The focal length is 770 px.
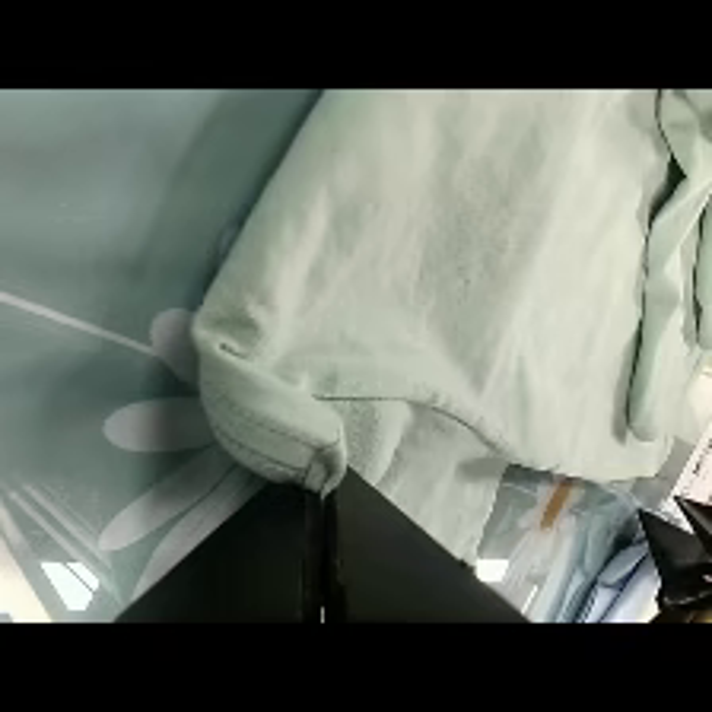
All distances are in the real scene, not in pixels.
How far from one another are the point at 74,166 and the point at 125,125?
0.42 inches

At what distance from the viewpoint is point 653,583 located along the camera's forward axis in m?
0.72

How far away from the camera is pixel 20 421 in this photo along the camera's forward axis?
126mm

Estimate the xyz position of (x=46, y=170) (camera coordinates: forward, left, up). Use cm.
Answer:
(11.3, 4.2, 2.9)

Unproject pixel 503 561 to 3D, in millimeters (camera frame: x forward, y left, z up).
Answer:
(417, -94, -105)

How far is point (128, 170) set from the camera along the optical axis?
12.3 centimetres

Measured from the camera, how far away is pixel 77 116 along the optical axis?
0.371 ft

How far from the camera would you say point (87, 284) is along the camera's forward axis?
126 millimetres

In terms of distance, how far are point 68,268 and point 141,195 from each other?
0.68 inches

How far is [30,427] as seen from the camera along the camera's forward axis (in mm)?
128

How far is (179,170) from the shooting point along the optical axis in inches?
5.17

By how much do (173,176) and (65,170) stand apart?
21 mm

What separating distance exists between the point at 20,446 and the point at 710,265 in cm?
43.6

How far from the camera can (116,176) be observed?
122 millimetres

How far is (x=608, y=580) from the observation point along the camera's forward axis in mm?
690

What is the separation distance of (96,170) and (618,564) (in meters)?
0.68

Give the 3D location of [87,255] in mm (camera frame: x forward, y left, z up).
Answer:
(124, 40, 18)
